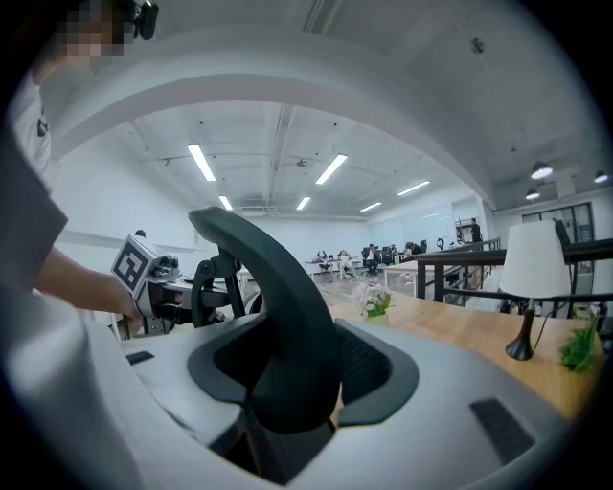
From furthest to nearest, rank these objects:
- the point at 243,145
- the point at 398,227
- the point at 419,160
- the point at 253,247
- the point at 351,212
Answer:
1. the point at 351,212
2. the point at 398,227
3. the point at 419,160
4. the point at 243,145
5. the point at 253,247

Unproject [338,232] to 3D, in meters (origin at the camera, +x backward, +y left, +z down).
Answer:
(-5.868, -1.369, -0.475)

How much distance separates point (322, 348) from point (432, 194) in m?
5.44

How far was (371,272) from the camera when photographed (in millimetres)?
4940

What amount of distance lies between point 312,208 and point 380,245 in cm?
311.8

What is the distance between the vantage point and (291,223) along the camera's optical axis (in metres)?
5.52

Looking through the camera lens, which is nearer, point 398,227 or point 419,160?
point 419,160

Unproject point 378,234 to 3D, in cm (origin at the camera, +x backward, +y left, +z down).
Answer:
(-548.4, -297.7, -34.8)

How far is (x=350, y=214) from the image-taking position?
19.251 ft

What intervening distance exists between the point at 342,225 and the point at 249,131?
4759 mm

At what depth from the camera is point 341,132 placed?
2.46 m

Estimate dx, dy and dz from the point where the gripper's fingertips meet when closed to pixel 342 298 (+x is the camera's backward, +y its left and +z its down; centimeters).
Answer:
(-279.6, -79.0, 110.9)

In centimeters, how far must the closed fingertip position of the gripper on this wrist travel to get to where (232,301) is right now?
16.0

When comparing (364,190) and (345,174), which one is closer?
(345,174)

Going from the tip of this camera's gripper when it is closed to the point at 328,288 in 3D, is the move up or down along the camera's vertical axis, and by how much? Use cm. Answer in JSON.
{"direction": "down", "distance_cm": 118.4}

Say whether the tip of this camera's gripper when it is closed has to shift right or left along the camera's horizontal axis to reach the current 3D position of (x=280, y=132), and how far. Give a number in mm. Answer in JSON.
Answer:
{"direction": "left", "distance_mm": 448}

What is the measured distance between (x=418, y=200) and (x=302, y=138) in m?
4.13

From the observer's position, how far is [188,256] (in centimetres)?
382.6

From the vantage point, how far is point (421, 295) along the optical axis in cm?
84.5

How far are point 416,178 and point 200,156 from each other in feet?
19.88

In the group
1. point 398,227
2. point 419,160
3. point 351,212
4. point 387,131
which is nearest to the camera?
point 387,131

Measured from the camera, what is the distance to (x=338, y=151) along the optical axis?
120.41 inches

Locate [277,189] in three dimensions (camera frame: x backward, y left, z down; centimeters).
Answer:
(-475.1, 97.3, -184.9)

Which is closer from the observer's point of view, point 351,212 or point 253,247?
point 253,247

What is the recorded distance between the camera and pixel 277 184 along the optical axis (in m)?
4.32

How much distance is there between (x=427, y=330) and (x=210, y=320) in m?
0.69

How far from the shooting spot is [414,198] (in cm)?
410.9
